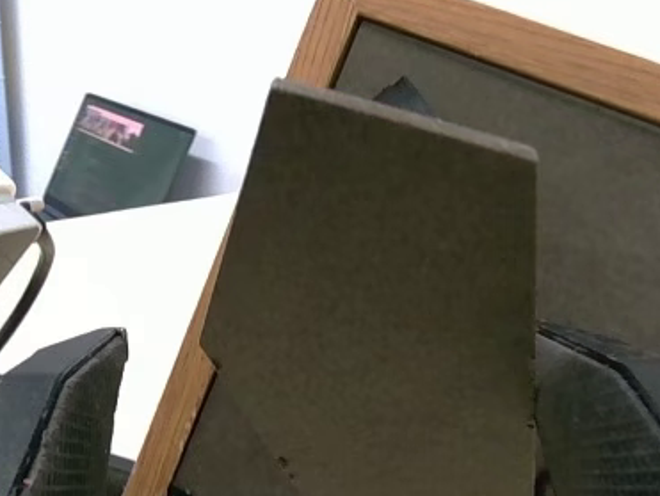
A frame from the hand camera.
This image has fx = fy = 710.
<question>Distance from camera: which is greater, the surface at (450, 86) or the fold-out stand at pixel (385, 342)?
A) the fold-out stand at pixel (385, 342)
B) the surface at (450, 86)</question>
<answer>B)</answer>
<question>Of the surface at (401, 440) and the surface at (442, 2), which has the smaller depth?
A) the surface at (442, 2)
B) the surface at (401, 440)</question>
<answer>B)</answer>
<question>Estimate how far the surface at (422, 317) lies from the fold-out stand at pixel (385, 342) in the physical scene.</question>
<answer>0.007 m</answer>
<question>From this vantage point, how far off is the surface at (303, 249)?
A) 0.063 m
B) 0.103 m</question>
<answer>B)</answer>
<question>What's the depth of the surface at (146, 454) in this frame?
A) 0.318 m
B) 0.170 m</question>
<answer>B)</answer>
